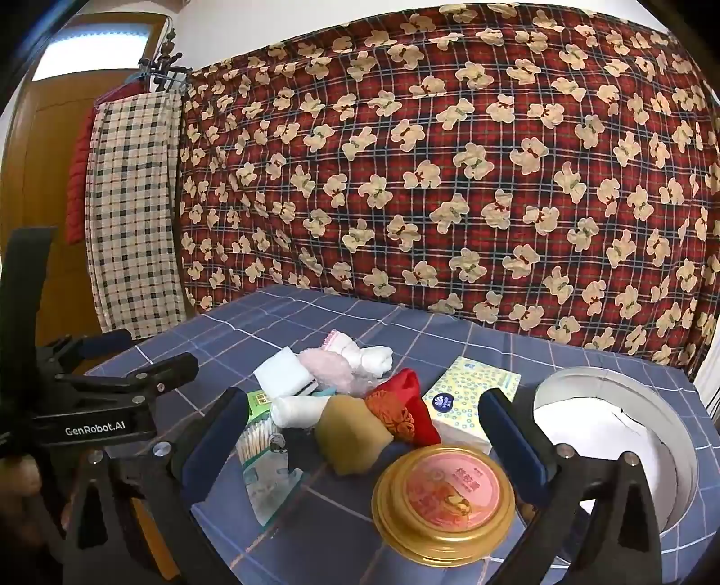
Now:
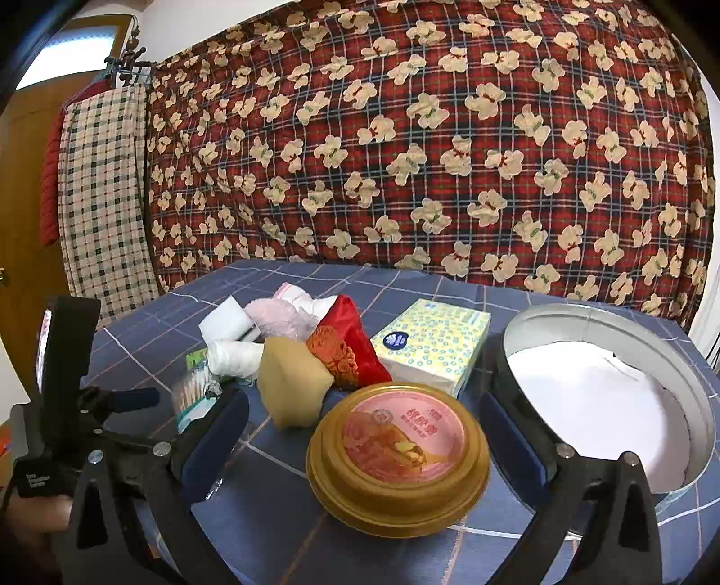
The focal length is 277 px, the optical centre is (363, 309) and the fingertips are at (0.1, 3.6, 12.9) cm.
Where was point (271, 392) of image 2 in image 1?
[336, 446]
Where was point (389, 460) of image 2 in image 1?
[444, 511]
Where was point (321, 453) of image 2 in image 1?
[388, 504]
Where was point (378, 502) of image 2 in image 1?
[435, 542]
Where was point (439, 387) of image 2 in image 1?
[479, 447]
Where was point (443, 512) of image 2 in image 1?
[480, 548]
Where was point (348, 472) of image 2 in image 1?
[415, 521]
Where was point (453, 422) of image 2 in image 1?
[491, 479]
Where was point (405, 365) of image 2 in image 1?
[452, 427]
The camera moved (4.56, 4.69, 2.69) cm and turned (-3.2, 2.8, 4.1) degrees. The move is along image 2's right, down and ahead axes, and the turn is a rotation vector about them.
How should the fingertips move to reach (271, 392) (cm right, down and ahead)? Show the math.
Match in image 1: (336, 446)
Lens distortion: too large to triangulate
Depth: about 21.5 cm
Right of the camera: about -7.6 cm
Down from the camera: about 6.9 cm
Offset = (right, down, depth) - fingertips = (-7.6, 6.9, 21.5) - (0.1, 3.6, 12.9) = (-7.7, 3.3, 8.6) cm
Is that point where the fingertips would close? no
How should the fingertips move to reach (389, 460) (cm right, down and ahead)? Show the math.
Match in image 1: (444, 511)
Lens distortion: too large to triangulate
Depth: about 13.5 cm
Right of the camera: about 1.4 cm
Down from the camera: about 8.2 cm
Offset = (right, down, depth) - fingertips = (1.4, 8.2, 13.5) - (0.1, 3.6, 12.9) = (1.3, 4.6, 0.6) cm
Is that point where the fingertips would close? no
